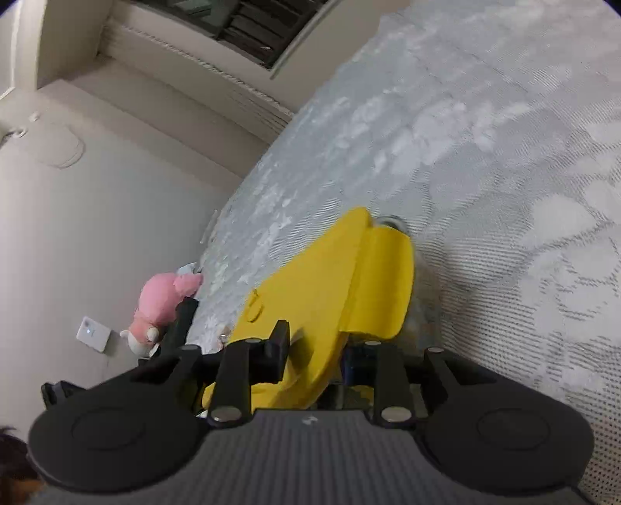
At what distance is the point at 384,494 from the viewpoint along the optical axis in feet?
0.12

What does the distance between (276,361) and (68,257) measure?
1.59 m

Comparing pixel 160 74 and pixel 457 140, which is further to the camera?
pixel 160 74

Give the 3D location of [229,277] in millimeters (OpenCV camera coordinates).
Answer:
(-213, 37, 738)

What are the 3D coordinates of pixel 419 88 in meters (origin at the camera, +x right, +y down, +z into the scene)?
(0.158, -0.254, 0.342)

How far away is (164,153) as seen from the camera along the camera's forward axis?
1619 millimetres

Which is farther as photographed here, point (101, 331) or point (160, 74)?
point (160, 74)

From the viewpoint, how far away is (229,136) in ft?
6.46

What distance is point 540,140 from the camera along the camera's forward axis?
15.1 centimetres

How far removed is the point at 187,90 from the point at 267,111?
683mm

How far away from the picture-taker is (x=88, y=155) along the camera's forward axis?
129.9 cm

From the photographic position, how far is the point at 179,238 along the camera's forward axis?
59.51 inches

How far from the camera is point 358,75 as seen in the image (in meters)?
0.65

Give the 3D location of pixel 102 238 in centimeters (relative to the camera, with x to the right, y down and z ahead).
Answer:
(-110.9, -13.5, 124.7)

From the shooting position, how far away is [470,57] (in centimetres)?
26.4

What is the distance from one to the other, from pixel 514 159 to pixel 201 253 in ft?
5.19

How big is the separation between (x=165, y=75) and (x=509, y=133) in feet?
7.95

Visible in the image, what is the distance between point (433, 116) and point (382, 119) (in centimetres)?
12.8

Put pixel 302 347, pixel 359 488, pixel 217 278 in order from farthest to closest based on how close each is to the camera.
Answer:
pixel 217 278
pixel 302 347
pixel 359 488

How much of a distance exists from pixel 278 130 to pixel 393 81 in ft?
5.80

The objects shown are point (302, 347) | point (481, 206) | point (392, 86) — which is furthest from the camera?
point (392, 86)

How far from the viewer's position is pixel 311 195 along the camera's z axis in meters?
0.50

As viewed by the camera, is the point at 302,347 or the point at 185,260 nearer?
the point at 302,347
